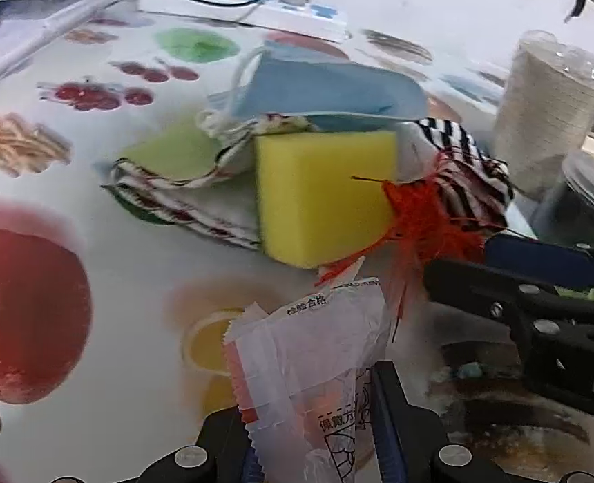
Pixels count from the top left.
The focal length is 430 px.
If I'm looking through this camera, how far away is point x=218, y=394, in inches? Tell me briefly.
The camera sees point x=218, y=394 at a depth of 5.6 in.
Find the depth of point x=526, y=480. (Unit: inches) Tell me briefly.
The z-distance from the camera to point x=526, y=480 is 2.7 in.
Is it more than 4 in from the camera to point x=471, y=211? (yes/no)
Yes.
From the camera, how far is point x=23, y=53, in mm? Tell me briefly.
The distance from the camera to point x=23, y=53 is 322 mm.
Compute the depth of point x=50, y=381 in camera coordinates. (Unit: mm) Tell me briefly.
Point x=50, y=381 has a depth from the camera of 127 mm.
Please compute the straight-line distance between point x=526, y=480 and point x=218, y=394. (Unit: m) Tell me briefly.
The real-world distance between point x=526, y=480 and point x=218, y=394 is approximately 0.105 m.
